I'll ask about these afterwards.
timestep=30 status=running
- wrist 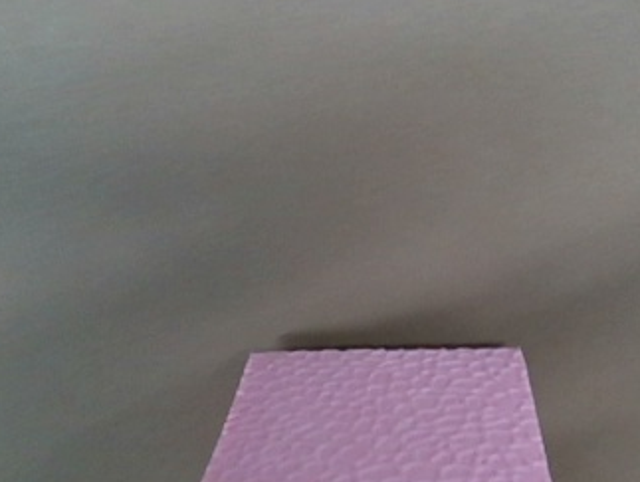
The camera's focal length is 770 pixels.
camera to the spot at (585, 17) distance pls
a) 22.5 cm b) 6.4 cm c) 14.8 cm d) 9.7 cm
c)
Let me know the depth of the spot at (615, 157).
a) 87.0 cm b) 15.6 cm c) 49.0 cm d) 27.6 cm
b)
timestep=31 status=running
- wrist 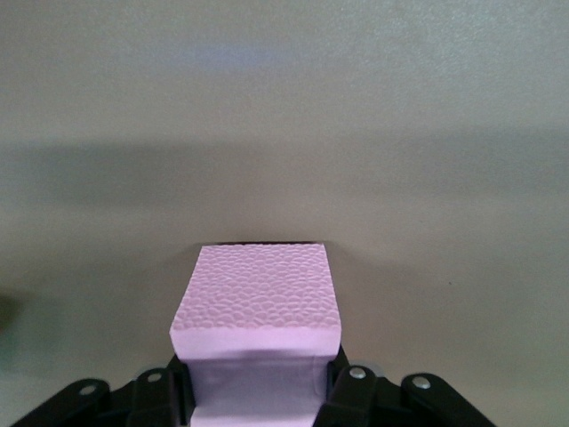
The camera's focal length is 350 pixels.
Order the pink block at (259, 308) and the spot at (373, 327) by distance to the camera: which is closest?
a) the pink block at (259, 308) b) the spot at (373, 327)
a)
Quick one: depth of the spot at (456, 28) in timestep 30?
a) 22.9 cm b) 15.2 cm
b)
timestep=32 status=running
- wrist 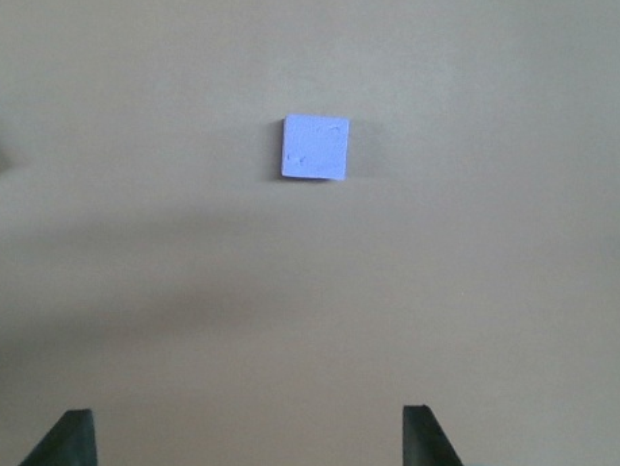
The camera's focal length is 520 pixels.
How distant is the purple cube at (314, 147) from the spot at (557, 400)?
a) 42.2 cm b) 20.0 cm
a)
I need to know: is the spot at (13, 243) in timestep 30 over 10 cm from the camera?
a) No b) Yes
b)
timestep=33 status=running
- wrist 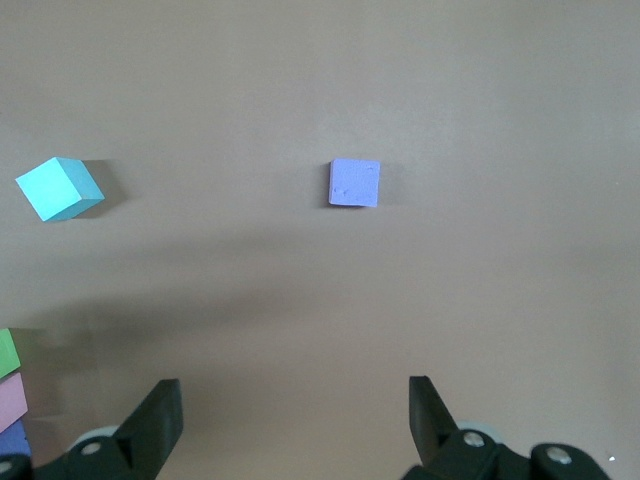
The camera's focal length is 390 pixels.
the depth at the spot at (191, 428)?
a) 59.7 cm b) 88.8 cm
a)
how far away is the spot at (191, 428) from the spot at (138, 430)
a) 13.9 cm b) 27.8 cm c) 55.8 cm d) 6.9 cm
c)
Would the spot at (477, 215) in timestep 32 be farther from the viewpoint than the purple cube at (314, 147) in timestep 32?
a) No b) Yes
b)
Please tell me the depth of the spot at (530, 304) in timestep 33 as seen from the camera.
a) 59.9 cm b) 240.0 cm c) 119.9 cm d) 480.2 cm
a)
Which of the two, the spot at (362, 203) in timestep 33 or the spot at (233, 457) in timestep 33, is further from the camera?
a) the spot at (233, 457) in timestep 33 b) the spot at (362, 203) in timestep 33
a)
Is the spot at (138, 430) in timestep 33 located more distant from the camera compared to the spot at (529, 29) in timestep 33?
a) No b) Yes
a)
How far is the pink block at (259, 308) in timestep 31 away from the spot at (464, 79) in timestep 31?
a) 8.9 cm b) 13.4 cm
b)
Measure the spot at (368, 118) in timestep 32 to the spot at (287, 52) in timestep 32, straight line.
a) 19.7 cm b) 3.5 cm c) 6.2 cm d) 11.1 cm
d)
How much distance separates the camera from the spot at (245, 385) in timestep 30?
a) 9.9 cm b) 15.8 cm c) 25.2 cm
b)
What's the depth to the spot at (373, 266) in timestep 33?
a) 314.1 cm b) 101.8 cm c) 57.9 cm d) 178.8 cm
c)
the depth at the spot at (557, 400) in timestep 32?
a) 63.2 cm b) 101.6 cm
a)
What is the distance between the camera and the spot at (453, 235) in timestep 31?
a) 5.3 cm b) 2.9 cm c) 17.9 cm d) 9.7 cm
c)
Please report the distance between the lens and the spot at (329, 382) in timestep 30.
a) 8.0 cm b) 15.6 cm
b)
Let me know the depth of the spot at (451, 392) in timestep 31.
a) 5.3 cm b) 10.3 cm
b)
